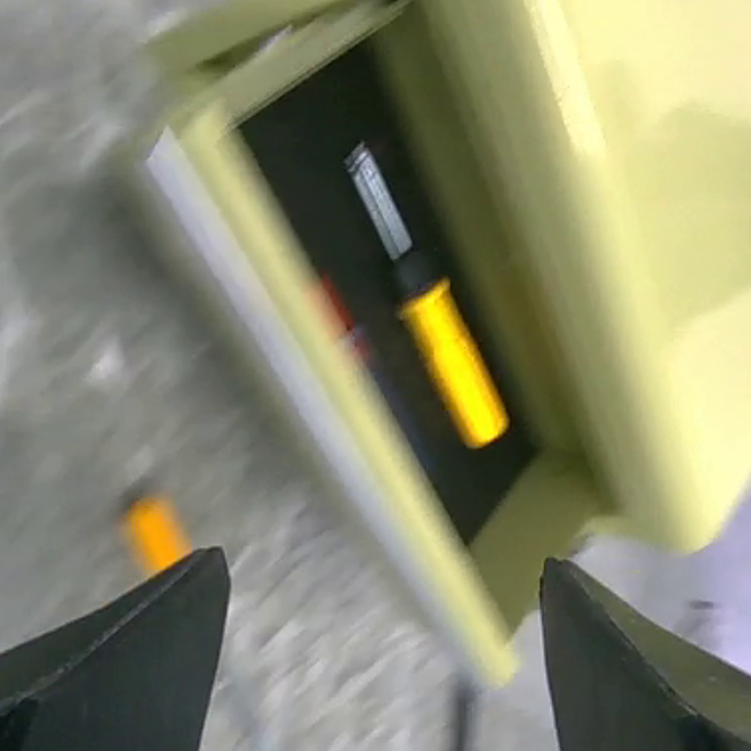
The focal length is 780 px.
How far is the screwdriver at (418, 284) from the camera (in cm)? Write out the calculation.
Real span ≈ 14.7 cm
Opposite edges: (357, 146), (488, 443)
Span in the image = sqrt((488 - 357)^2 + (443 - 146)^2) = 325 px
Depth = focal length * real span / span in the image = 780 * 14.7 / 325 = 35.3 cm
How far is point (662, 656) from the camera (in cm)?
9.5
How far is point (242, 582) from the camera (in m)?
0.383
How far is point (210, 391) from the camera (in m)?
0.361
